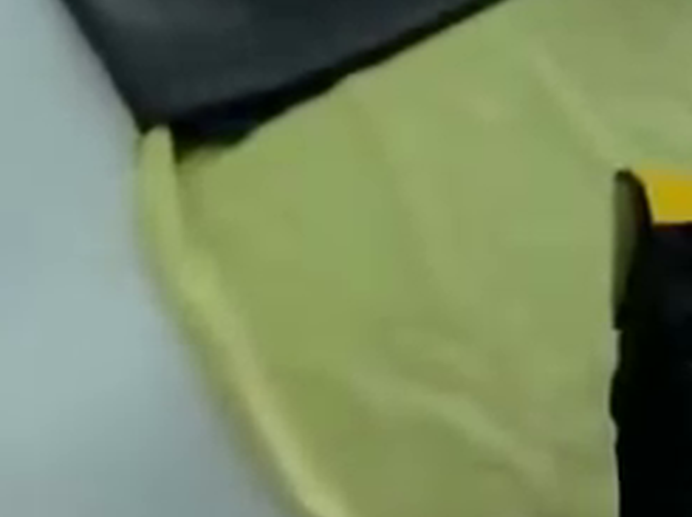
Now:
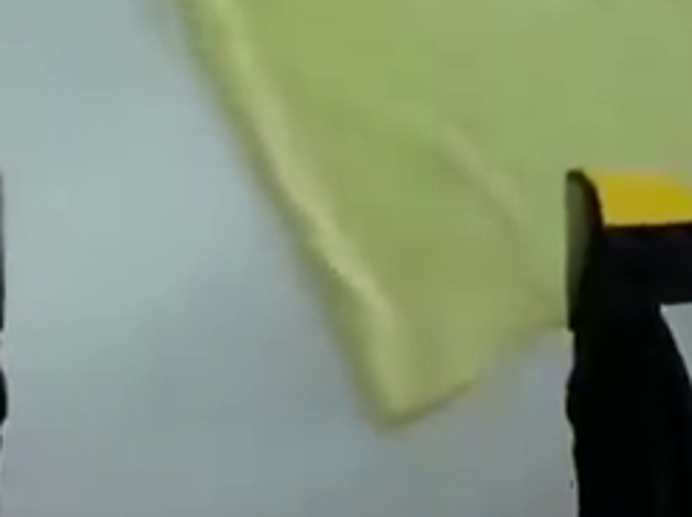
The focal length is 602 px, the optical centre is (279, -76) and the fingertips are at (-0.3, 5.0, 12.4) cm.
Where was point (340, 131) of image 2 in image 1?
[352, 432]
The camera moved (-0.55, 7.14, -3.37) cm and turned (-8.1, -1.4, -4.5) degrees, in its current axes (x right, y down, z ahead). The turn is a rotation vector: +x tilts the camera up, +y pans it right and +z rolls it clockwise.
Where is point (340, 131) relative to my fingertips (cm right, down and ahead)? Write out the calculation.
Match in image 1: (352, 432)
Lens distortion: too large to triangulate
Estimated depth ≈ 19.3 cm
Right of the camera ≈ 2.1 cm
Down from the camera ≈ 6.9 cm
Offset = (right, down, depth) - fingertips = (2.1, 6.9, 19.3) - (-0.3, 5.0, 12.4) = (2.4, 1.9, 6.9) cm
Between the fingers? no
